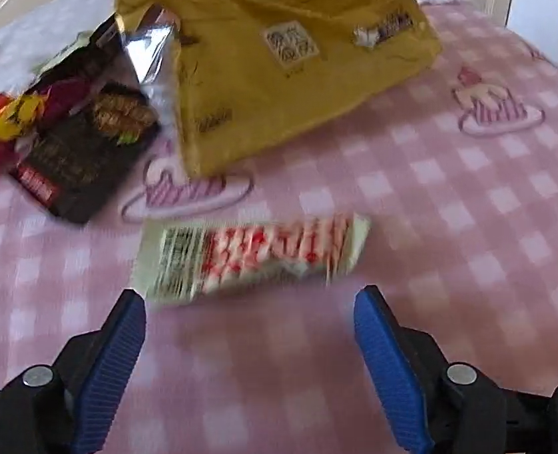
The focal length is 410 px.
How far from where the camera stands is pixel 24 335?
0.128 m

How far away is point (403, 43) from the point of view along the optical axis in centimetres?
16.7

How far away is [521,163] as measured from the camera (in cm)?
15.7

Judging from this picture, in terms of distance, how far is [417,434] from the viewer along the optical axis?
0.069 metres

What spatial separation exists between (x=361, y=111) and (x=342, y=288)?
0.091m

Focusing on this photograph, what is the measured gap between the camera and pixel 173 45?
139 mm

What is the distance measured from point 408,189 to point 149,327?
10.8 cm

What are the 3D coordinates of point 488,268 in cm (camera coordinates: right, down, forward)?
(7.4, 1.6, 13.2)

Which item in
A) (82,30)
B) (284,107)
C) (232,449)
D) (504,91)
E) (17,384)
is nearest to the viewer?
(17,384)

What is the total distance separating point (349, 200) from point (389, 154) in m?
0.031

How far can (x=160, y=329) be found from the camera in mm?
129

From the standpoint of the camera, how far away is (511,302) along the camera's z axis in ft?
0.404

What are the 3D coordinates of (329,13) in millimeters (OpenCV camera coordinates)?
(24, -94, 165)

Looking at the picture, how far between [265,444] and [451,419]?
0.058 metres

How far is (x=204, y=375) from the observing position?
120mm

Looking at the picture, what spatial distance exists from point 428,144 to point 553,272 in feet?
0.252

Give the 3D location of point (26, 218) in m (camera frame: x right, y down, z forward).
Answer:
(-0.115, -0.002, 0.163)

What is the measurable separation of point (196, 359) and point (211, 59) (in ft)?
0.364

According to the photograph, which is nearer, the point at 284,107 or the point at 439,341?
the point at 439,341

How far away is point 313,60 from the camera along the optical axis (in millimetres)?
162

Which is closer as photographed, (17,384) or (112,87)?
(17,384)

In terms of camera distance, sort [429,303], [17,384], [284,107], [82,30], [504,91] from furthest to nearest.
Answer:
[82,30]
[504,91]
[284,107]
[429,303]
[17,384]
